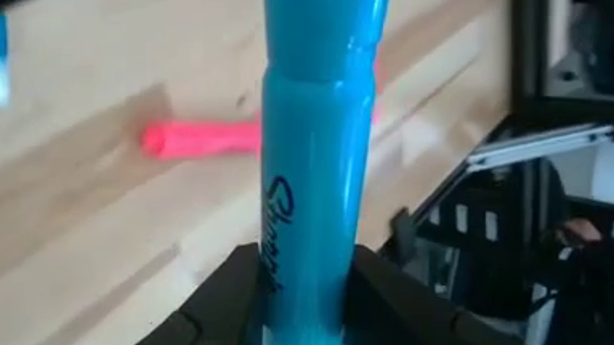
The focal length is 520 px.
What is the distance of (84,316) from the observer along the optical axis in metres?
0.26

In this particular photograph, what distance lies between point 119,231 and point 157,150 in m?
0.05

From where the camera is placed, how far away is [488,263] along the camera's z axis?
0.78 m

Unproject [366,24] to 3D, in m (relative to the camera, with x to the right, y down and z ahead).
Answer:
(0.008, -0.020, 0.071)

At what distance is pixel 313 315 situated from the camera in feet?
0.30

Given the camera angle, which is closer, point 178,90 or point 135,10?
point 135,10

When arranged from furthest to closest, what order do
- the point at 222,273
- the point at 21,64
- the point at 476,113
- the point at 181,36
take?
1. the point at 476,113
2. the point at 181,36
3. the point at 21,64
4. the point at 222,273

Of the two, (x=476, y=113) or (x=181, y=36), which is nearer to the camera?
(x=181, y=36)

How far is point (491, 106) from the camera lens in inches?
23.89

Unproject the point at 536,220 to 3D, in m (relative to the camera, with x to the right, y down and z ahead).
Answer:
(0.313, 0.066, 0.742)

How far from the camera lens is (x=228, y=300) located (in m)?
0.08

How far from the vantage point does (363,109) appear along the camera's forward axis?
0.08m

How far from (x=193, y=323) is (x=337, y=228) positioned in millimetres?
29

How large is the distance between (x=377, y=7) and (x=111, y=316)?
0.840 ft

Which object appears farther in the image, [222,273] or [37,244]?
[37,244]

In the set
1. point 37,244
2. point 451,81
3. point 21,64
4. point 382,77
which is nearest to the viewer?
point 21,64

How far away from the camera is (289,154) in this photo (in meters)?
0.08

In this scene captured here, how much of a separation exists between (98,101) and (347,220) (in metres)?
0.20

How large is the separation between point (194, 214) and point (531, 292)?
61.8cm

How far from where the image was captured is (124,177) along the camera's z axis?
0.27m

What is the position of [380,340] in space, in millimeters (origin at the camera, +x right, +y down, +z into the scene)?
(11, 26, 81)

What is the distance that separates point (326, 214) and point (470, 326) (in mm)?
26

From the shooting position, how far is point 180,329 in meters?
0.07
